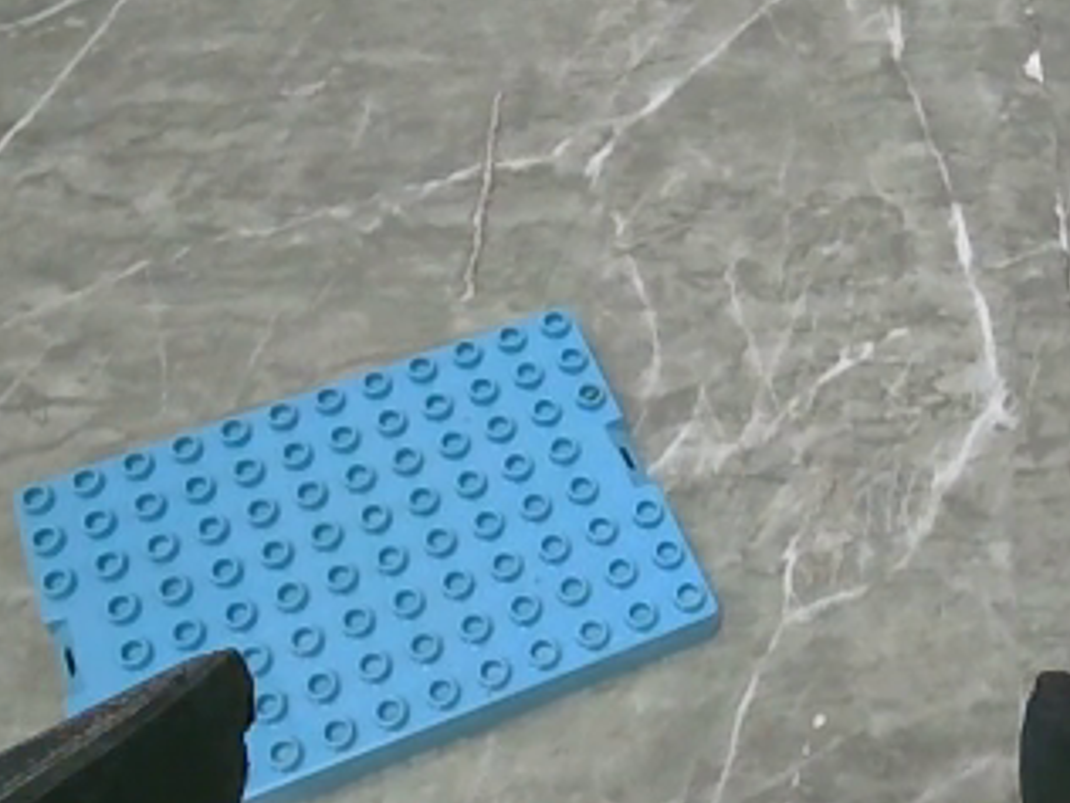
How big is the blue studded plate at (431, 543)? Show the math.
Physical span ≈ 18.7 cm
Edge pixels: (67, 672), (648, 478)
Span in the image = sqrt((648 - 67)^2 + (672 - 478)^2) = 613 px
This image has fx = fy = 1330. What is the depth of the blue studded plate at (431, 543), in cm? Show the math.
Depth = focal length * physical span / span in the image = 1330 * 18.7 / 613 = 40.6 cm
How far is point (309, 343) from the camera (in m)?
0.475
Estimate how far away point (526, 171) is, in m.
0.517
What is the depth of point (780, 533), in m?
0.446
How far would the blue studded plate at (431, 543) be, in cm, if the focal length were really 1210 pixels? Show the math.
Depth = focal length * physical span / span in the image = 1210 * 18.7 / 613 = 36.9 cm
